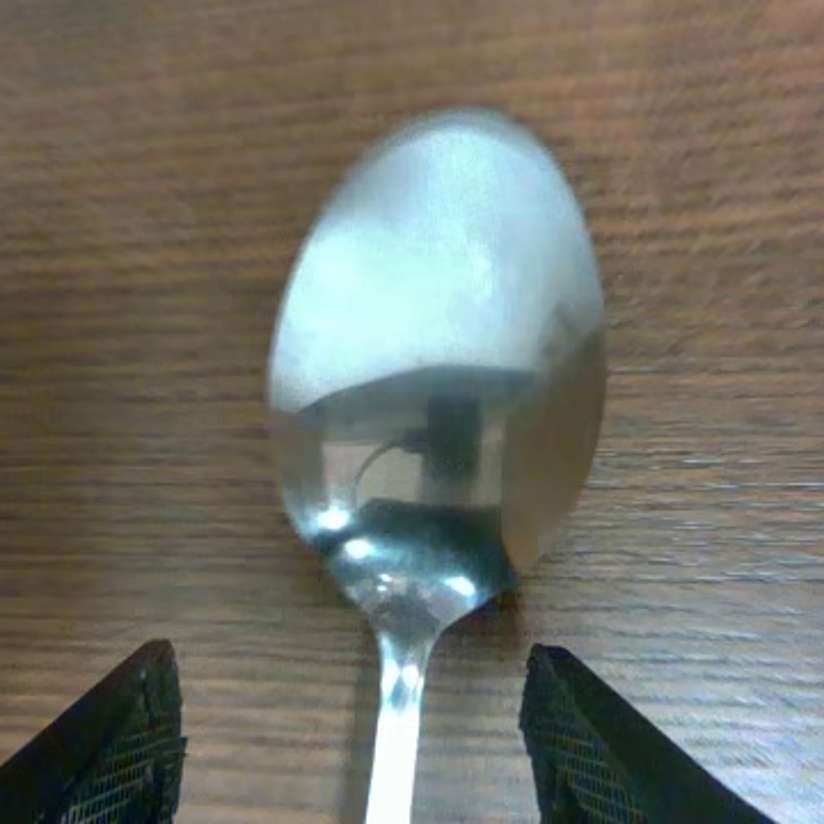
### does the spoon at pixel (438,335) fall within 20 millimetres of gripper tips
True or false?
False

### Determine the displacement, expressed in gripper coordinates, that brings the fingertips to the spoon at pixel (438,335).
Right 11 millimetres, up 43 millimetres, forward 11 millimetres

